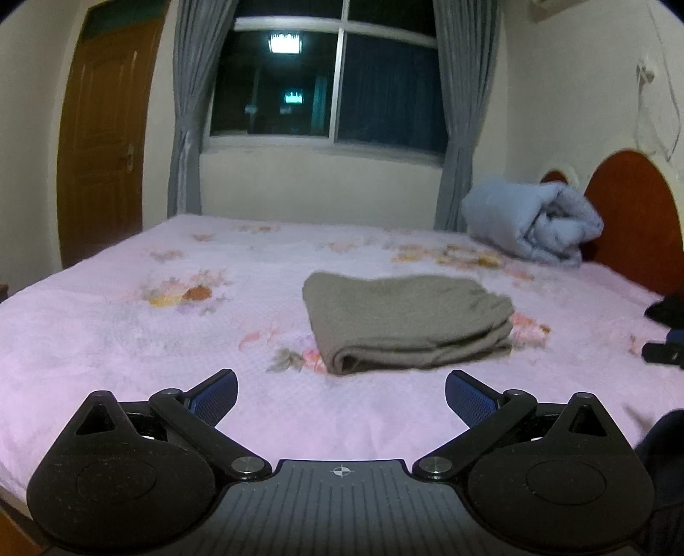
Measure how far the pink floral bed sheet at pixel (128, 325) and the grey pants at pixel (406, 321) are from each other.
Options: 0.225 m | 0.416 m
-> 0.416 m
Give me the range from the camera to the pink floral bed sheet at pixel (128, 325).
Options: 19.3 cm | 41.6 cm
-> 41.6 cm
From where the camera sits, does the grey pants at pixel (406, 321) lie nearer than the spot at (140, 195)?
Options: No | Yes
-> Yes
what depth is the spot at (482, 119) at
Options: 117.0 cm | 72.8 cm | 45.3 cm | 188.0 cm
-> 188.0 cm
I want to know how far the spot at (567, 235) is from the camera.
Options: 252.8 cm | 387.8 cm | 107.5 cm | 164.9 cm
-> 107.5 cm
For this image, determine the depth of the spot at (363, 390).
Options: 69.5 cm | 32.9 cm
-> 32.9 cm
